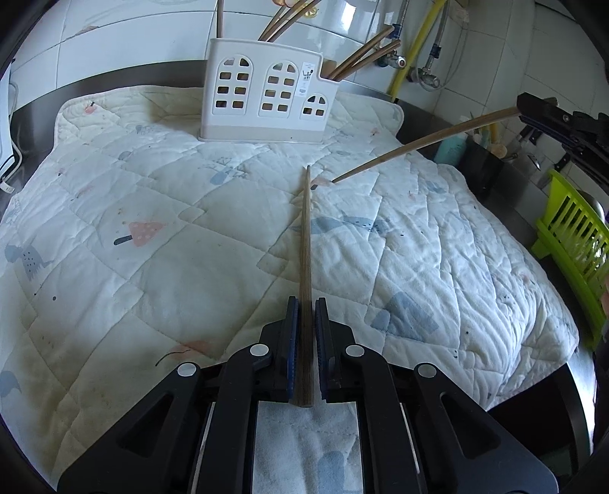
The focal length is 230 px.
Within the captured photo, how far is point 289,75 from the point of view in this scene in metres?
0.245

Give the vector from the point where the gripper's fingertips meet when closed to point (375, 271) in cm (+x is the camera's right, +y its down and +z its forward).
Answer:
(4.9, -1.7, 3.2)

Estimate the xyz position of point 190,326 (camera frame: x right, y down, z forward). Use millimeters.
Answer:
(-58, 40, 102)

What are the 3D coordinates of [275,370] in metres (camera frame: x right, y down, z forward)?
(-0.011, 0.042, 0.071)

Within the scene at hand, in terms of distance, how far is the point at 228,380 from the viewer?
0.202ft

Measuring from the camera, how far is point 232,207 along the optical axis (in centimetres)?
17.7

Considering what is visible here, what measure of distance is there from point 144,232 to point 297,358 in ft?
0.426

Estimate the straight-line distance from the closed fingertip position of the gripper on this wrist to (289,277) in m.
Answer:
0.021

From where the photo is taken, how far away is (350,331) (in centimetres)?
9.2

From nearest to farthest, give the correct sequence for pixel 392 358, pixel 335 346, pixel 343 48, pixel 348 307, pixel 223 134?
pixel 335 346, pixel 392 358, pixel 348 307, pixel 223 134, pixel 343 48

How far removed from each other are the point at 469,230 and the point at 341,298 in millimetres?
234

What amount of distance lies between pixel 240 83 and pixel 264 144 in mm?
92

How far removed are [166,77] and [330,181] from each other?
35.2 centimetres

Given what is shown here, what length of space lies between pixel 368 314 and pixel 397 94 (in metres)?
0.609

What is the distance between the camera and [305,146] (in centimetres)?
31.8

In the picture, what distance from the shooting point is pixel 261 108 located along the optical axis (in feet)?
0.876

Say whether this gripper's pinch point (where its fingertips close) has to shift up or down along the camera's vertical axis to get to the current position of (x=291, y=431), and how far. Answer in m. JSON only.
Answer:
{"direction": "down", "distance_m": 0.045}

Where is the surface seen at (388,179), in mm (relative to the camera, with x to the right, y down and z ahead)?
(112, -91, 301)

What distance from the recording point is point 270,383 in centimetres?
6.5

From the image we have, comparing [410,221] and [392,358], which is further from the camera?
[410,221]

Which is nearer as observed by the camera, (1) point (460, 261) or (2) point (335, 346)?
(2) point (335, 346)

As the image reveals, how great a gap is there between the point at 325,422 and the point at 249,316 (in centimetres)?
6.5

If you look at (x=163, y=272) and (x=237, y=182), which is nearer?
(x=163, y=272)

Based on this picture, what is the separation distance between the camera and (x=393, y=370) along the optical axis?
0.071 metres

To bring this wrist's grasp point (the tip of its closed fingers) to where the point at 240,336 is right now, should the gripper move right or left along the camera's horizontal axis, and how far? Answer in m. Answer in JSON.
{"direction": "left", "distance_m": 0.032}

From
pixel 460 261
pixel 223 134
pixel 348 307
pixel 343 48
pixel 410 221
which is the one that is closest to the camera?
pixel 348 307

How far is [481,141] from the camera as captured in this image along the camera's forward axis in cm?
43.8
